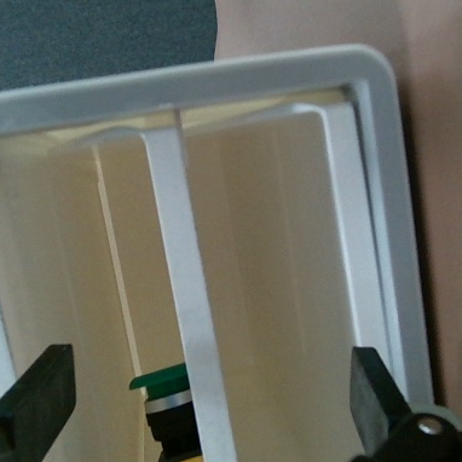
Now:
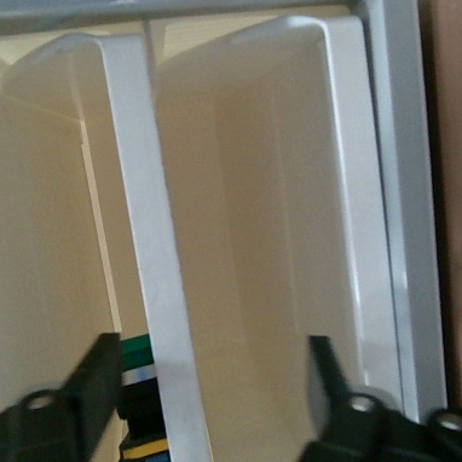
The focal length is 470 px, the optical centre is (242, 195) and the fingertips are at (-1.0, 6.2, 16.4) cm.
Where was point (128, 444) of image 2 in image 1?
out of view
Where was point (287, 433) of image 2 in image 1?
[299, 446]
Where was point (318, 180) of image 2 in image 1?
[320, 226]
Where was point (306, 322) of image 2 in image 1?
[311, 339]
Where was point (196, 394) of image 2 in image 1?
[225, 415]
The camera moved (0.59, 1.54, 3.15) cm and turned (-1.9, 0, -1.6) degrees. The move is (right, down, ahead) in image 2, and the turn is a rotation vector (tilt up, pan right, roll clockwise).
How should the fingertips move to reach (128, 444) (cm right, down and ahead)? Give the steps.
Same point in image 1: out of view, so can't triangulate
Depth by eye ≈ 17.4 cm
Right of the camera = (x − centre x) × depth ÷ focal length = (128 − 242) × 17.4 ÷ 470 = -4.2 cm
Down from the camera = (y − centre y) × depth ÷ focal length = (444 − 195) × 17.4 ÷ 470 = 9.2 cm
Offset = (right, down, depth) − fingertips = (-4.2, 9.2, 17.4) − (-1.0, 6.2, 16.4) = (-3.2, 3.0, 1.0) cm
Is that point where the fingertips would close? no
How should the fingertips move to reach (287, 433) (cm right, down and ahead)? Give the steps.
Same point in image 1: (299, 446)
Lens distortion: small
Corrected for the turn = (299, 446) rotated by (1.9, 0, 1.6) degrees = (291, 428)
Disparity in y = 428 − 433 = -5 px, too small to triangulate
Depth by eye ≈ 34.0 cm
Right of the camera ≈ 3.3 cm
Down from the camera ≈ 17.4 cm
Offset = (right, down, depth) − fingertips = (3.3, 17.4, 34.0) − (-1.0, 6.2, 16.4) = (4.3, 11.2, 17.6) cm
Is that point where the fingertips would close? no
